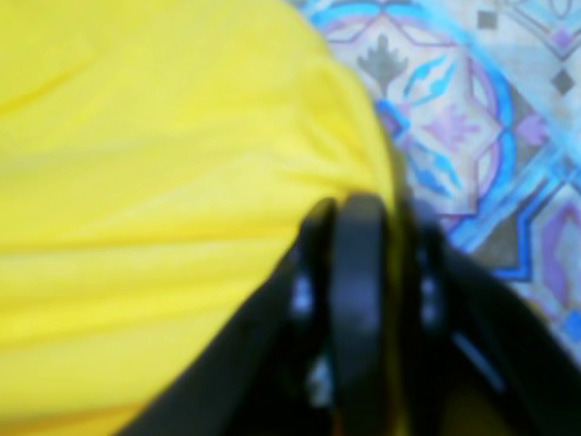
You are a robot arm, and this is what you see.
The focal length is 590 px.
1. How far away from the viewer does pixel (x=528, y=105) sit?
19.4 centimeters
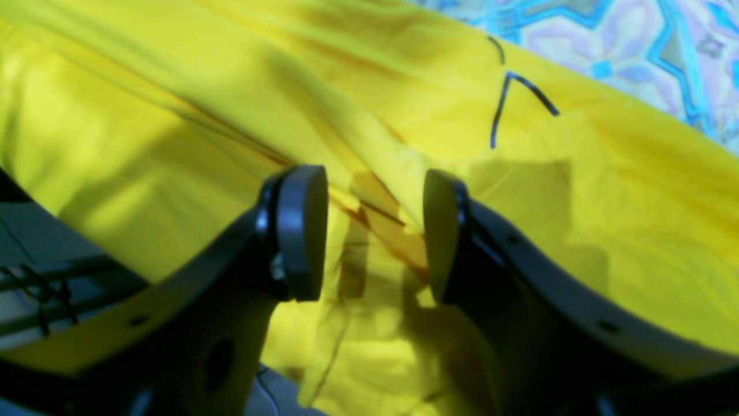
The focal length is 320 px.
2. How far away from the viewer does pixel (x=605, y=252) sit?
14.1 centimeters
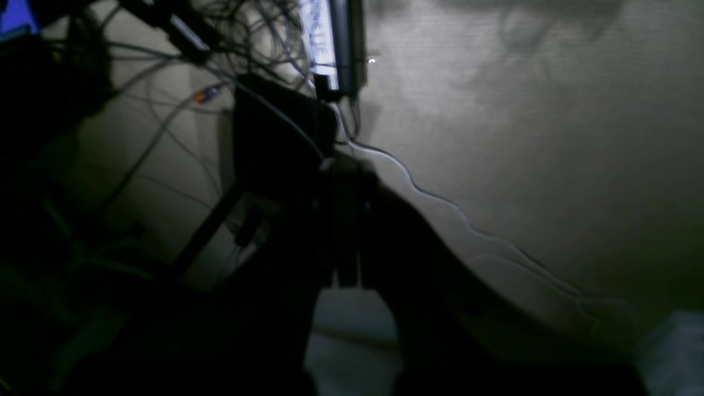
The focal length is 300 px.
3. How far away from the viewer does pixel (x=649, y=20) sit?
46.7 centimeters
